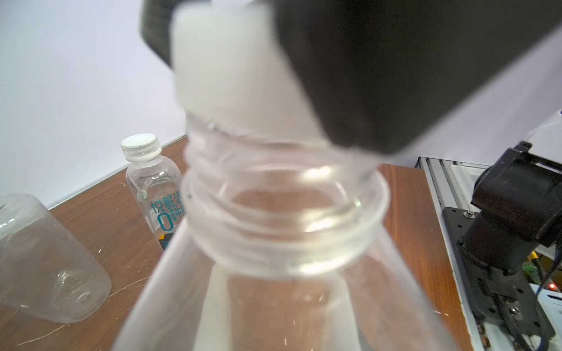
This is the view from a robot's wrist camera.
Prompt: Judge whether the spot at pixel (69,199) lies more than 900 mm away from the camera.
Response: No.

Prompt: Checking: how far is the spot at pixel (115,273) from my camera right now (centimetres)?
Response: 28.5 cm from the camera.

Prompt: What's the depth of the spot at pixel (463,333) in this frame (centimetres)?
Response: About 22.7 cm.

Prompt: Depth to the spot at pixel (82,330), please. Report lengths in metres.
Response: That's 0.224 m.

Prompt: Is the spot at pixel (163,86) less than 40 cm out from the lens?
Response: No.

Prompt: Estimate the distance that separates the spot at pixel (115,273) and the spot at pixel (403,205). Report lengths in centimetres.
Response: Around 49.3 cm, point to point.

